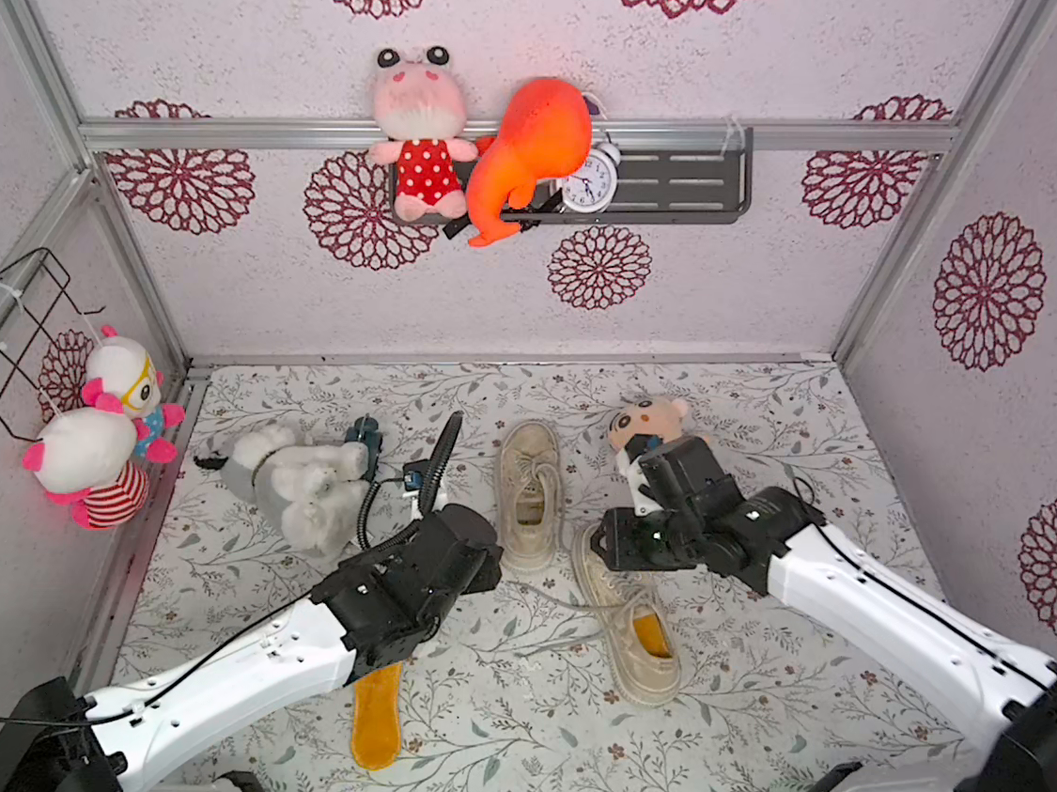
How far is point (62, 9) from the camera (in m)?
0.841
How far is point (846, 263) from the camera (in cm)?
114.2
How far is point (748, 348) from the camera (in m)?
1.277
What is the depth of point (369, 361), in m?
1.253
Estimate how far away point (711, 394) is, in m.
1.197
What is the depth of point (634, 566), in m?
0.730
